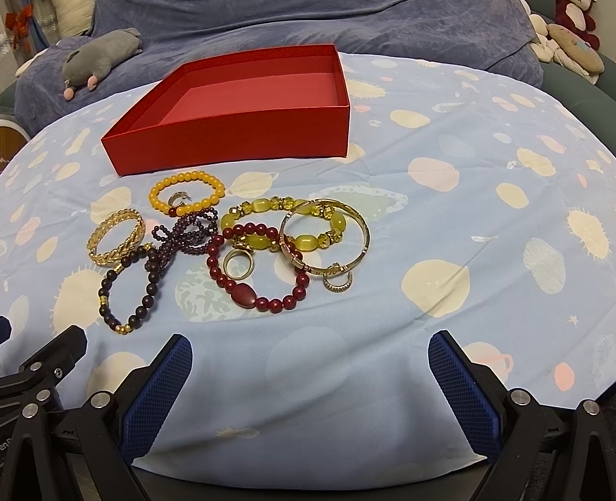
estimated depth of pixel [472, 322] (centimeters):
14.8
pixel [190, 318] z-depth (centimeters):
16.4
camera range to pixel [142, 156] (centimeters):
24.4
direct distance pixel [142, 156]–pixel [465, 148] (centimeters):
32.0
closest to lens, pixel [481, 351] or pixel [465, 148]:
pixel [481, 351]
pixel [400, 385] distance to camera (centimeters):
13.2
